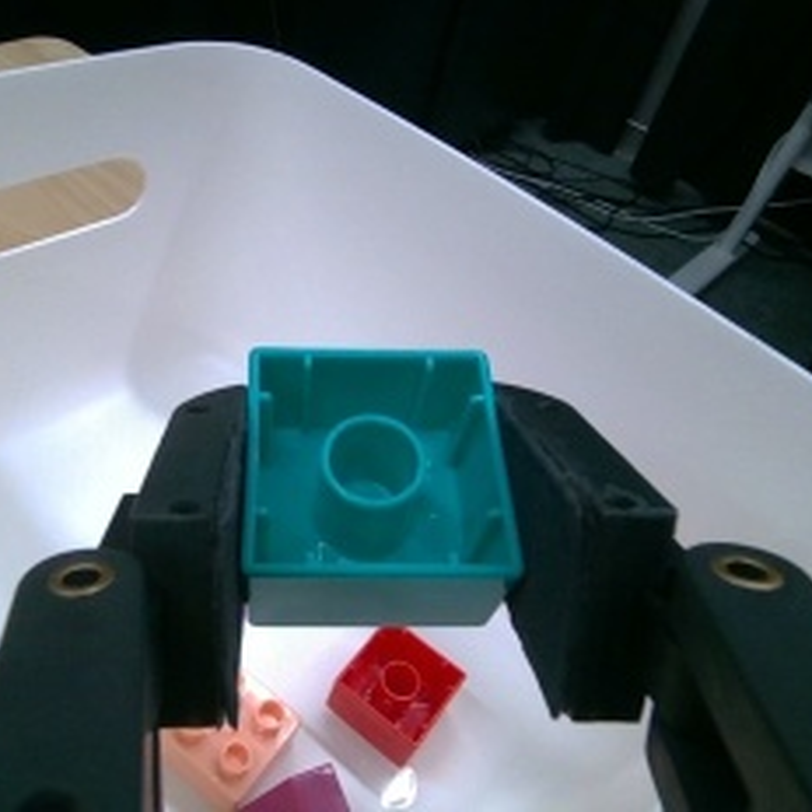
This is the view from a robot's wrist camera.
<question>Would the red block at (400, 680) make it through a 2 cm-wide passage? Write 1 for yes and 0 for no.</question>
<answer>0</answer>
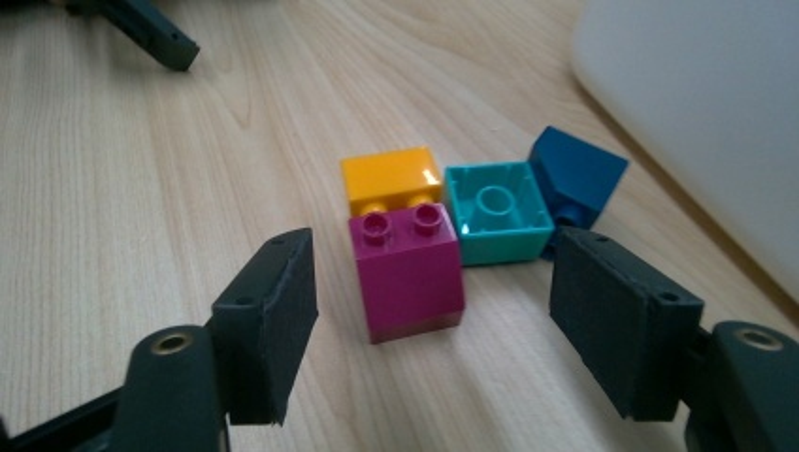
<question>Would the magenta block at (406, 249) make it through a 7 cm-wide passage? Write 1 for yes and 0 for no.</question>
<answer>1</answer>
